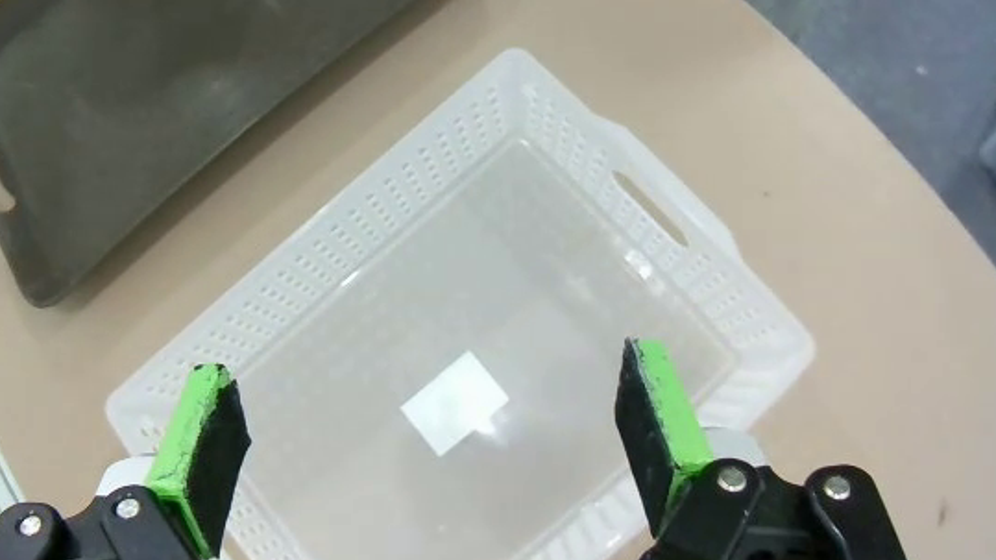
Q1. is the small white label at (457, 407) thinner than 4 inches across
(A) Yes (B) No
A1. (A)

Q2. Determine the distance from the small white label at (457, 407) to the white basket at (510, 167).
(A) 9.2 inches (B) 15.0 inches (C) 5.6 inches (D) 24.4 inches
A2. (C)

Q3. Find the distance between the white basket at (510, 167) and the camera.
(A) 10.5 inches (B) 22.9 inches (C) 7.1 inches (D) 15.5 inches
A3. (D)

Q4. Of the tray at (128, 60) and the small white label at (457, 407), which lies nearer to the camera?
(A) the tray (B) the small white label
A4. (B)

